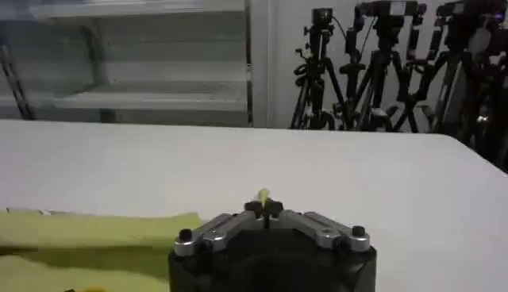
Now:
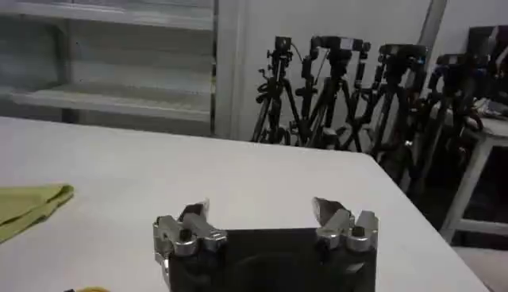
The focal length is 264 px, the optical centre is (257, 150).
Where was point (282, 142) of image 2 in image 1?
[327, 128]
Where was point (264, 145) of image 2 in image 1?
[318, 132]
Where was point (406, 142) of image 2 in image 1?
[479, 118]
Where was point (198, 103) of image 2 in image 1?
[233, 93]
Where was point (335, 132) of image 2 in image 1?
[385, 113]
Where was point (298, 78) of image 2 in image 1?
[339, 54]
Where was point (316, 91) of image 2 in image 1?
[363, 67]
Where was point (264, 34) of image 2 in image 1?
[298, 11]
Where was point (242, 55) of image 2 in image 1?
[275, 37]
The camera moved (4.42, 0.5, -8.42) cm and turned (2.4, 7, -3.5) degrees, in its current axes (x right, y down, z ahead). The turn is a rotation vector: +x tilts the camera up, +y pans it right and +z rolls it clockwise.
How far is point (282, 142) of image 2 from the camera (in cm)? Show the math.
In image 1: (327, 128)
Lens distortion: small
Corrected for the turn = (327, 128) rotated by (-2.4, -7, 3.5) degrees = (294, 143)
Parallax in x = 294 − 282 = 12 px
Pixels from centre = 294 − 257 = 37 px
Depth = (focal length × move right − pixels from centre × move ahead) ÷ parallax = (264 × 4.42 − 37 × (-8.42)) ÷ 12 = (1166.88 − (-311.54)) ÷ 12 = 1478.42 ÷ 12 = 123.2 cm
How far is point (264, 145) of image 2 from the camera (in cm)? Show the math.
In image 1: (318, 132)
Lens distortion: small
Corrected for the turn = (318, 132) rotated by (-2.4, -7, 3.5) degrees = (285, 146)
Parallax in x = 285 − 264 = 21 px
Pixels from centre = 285 − 257 = 28 px
Depth = (focal length × move right − pixels from centre × move ahead) ÷ parallax = (264 × 4.42 − 28 × (-8.42)) ÷ 21 = (1166.88 − (-235.76)) ÷ 21 = 1402.64 ÷ 21 = 66.8 cm
